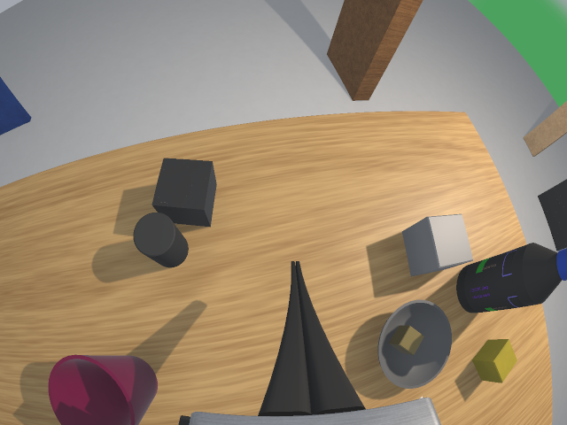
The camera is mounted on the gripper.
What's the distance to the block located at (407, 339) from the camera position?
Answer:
23.0 centimeters from the camera.
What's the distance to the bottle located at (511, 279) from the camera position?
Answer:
20.0 centimeters from the camera.
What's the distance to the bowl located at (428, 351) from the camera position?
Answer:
24.6 centimeters from the camera.
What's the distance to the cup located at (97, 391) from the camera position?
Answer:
16.9 centimeters from the camera.
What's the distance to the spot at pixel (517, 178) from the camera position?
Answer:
149.0 centimeters from the camera.
